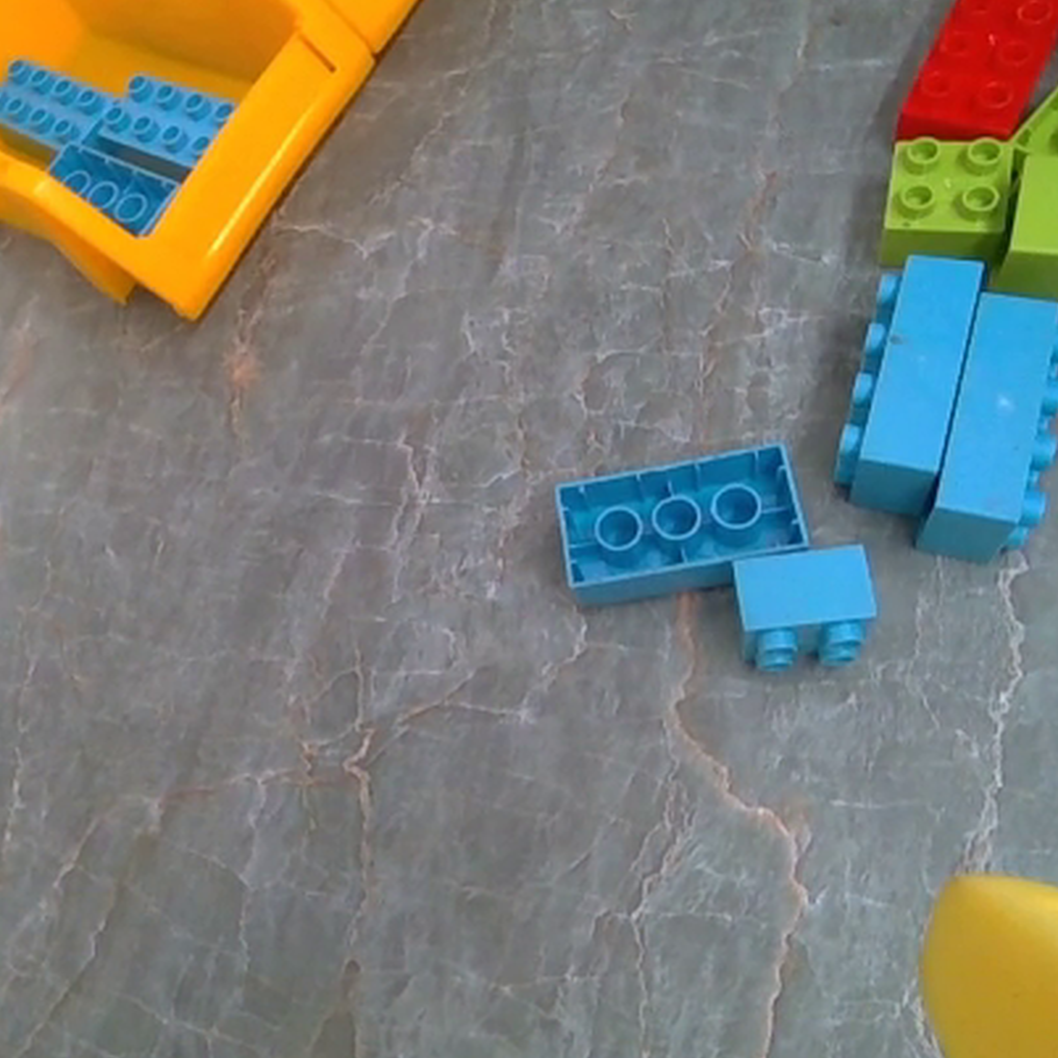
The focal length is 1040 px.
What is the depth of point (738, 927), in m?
0.26
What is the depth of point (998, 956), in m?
0.08
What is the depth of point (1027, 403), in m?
0.26
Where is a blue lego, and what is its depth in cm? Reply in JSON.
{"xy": [809, 601], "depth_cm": 25.8}
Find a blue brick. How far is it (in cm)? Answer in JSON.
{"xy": [656, 532], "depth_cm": 28.7}
